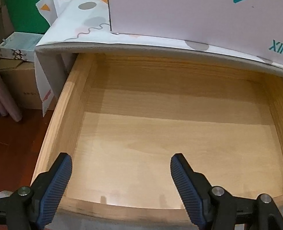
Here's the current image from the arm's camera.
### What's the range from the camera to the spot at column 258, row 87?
0.361 meters.

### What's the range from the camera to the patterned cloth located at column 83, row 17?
0.225 meters.

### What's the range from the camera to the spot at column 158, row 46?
0.191 meters.

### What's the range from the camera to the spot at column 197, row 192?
0.078 meters.

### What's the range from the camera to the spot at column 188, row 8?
0.166 meters.

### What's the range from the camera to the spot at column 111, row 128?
0.286 meters.

